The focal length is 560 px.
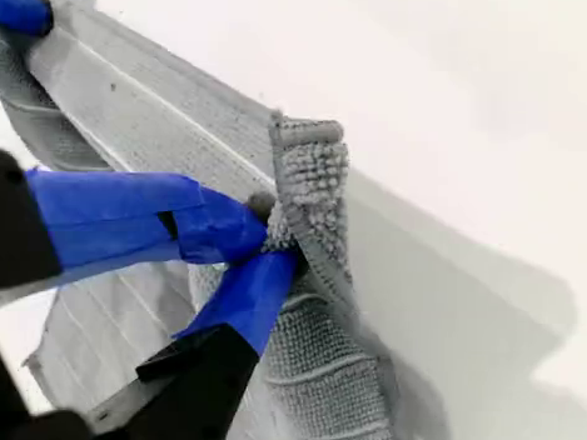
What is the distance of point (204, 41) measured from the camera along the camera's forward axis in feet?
1.02

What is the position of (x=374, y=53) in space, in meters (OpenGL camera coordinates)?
(0.034, 0.070, -0.231)

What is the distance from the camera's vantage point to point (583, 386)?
0.17 m

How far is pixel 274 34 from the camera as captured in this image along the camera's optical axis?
27.3 centimetres

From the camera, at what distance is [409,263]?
21.5 centimetres

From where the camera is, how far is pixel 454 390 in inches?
7.99

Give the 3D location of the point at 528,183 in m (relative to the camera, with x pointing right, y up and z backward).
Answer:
(0.080, 0.012, -0.187)

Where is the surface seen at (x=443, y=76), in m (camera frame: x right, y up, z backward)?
(0.057, 0.054, -0.208)

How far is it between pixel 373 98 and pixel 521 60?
0.203ft

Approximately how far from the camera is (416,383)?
214 mm

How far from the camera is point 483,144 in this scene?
198 millimetres

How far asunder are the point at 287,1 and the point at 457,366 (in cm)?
18.1

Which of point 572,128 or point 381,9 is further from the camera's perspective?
point 381,9

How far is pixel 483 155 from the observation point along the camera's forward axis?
0.20 metres

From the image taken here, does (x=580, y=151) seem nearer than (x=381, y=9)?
Yes

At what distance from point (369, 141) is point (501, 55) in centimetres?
6.2

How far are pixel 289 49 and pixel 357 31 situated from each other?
0.04m

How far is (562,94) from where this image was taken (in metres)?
0.18

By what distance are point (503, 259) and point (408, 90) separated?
0.247 feet

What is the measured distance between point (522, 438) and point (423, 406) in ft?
0.12
